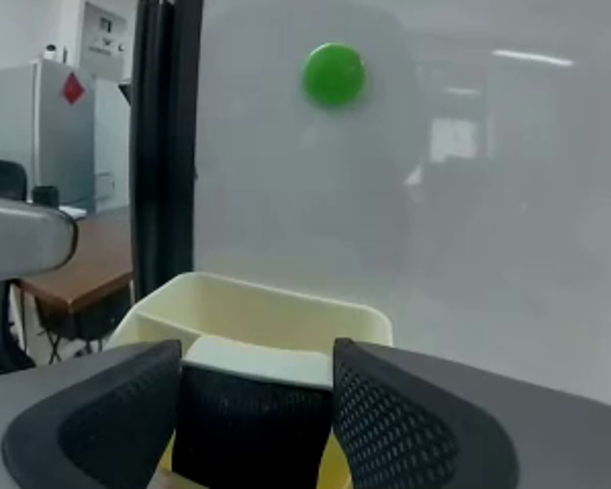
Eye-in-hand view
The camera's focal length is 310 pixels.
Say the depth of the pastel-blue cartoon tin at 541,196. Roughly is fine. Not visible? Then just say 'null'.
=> null
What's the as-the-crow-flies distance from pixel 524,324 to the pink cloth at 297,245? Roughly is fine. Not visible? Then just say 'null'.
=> null
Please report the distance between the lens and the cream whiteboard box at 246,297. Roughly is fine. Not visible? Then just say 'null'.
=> approximately 7 inches
